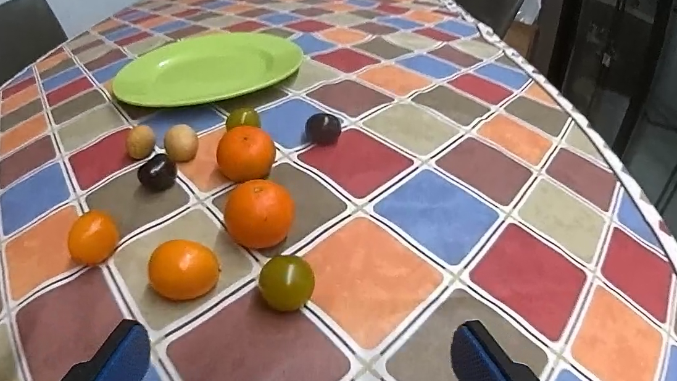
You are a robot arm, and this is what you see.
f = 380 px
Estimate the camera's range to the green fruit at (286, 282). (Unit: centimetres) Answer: 17.8 cm
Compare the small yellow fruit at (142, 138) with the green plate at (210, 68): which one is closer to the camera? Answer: the small yellow fruit
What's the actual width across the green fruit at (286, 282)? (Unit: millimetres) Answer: 27 mm
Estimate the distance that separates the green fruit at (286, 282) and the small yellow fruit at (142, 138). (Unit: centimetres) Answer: 18.6 cm
